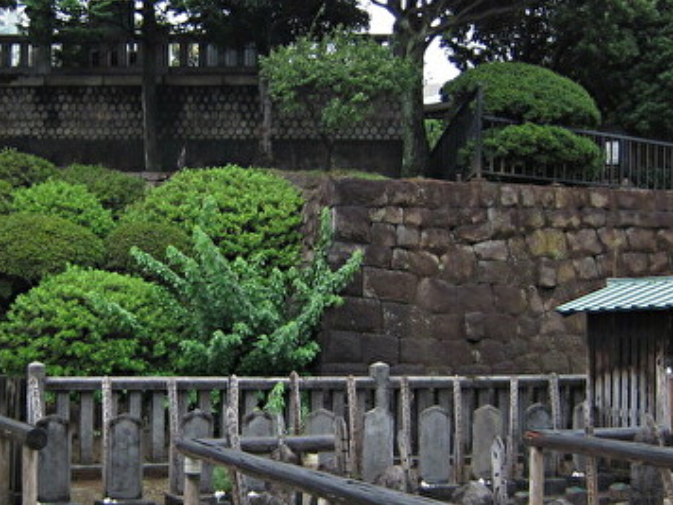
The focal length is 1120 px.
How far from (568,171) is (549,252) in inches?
66.7

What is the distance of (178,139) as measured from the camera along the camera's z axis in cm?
2246

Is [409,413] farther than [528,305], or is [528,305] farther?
[528,305]

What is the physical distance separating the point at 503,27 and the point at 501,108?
432 centimetres

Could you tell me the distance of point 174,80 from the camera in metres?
22.3

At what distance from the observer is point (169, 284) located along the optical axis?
1481cm

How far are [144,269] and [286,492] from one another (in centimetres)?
830

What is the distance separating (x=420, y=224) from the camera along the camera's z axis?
1542 centimetres

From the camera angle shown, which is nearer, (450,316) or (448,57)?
(450,316)

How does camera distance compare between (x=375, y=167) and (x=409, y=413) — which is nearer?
(x=409, y=413)

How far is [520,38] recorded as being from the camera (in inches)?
880

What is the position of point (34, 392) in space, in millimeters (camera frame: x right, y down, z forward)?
(-2520, 1169, 9196)

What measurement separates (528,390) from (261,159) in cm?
1044

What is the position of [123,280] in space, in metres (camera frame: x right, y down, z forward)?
(-2.67, 0.36, 13.93)

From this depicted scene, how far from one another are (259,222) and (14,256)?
3512 mm

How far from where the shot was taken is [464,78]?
19148 mm

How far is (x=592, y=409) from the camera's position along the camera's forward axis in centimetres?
1089

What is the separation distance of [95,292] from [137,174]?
17.2 feet

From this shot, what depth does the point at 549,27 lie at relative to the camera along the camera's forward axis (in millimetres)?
21887

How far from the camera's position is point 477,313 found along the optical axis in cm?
1542

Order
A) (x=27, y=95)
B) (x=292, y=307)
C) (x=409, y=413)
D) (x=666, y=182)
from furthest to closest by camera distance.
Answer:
1. (x=27, y=95)
2. (x=666, y=182)
3. (x=292, y=307)
4. (x=409, y=413)

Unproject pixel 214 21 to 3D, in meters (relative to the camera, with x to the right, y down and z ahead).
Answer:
(-2.37, -4.46, 21.86)

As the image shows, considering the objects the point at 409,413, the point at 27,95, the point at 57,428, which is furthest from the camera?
the point at 27,95
